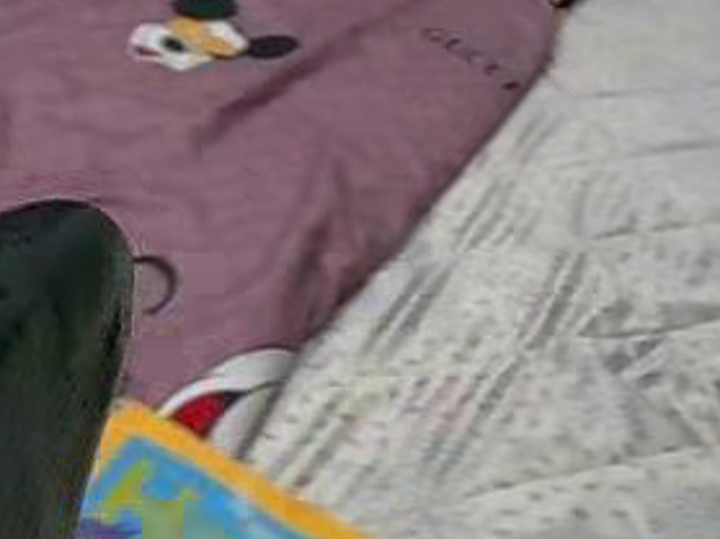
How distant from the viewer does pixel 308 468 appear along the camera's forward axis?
1.812 ft

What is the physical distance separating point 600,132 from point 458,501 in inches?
15.41

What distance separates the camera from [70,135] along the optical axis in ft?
2.379

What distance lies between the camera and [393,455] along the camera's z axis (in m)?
0.561

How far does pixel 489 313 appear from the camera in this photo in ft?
2.142

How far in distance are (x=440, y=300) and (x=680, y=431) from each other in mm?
165

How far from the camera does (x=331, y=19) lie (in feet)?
2.921

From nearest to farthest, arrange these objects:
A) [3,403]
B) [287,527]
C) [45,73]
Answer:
[3,403]
[287,527]
[45,73]

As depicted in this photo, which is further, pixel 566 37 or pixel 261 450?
pixel 566 37

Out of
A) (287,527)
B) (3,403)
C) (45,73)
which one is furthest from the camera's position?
(45,73)

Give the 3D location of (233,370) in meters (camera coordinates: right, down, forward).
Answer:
(-0.067, 0.053, 0.564)

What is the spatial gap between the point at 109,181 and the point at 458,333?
0.245 metres

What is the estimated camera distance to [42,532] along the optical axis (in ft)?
0.273

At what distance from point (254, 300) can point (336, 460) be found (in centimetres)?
10.2

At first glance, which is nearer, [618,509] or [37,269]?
[37,269]

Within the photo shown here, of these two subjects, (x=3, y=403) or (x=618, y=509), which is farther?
(x=618, y=509)

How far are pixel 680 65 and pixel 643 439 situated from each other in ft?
1.522

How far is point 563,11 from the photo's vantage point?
3.258 ft

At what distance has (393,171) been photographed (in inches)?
28.35

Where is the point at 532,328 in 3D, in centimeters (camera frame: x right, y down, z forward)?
(10.6, 3.6, 64.5)

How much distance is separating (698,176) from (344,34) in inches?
12.03

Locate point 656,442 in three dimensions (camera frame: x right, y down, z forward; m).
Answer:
(0.163, 0.095, 0.577)

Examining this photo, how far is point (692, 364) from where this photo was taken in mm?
627
